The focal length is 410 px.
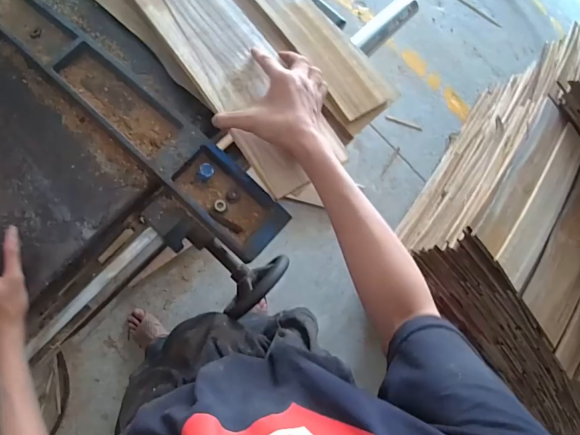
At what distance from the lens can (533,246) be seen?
0.786 meters

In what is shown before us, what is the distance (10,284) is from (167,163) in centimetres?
25.8

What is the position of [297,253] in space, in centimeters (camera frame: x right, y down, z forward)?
(2.7, 12.9, 146.7)

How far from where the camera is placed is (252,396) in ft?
1.169

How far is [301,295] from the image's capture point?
150.3 centimetres

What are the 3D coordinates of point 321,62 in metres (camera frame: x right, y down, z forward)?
(0.057, -0.237, 0.605)

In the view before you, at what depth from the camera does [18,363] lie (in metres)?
0.393

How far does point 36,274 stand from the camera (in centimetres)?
48.5

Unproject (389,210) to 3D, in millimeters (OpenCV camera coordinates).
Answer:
(416, -32, 1668)

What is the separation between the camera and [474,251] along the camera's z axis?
0.809 meters

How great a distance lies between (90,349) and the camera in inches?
48.91

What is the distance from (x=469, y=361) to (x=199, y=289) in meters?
1.158

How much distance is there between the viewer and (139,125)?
1.760 feet

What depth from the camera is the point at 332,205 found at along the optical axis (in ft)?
1.505
